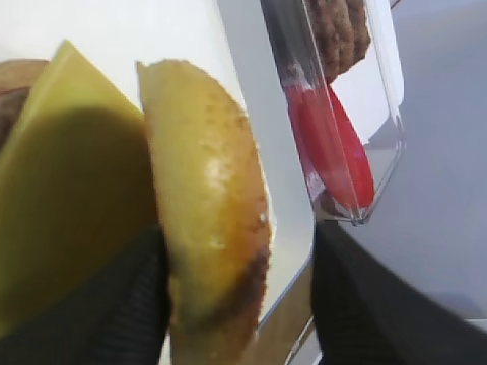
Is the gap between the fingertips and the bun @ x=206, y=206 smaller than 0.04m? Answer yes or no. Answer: yes
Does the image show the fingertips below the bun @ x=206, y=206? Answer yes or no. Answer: yes
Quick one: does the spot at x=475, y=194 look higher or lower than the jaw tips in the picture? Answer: higher
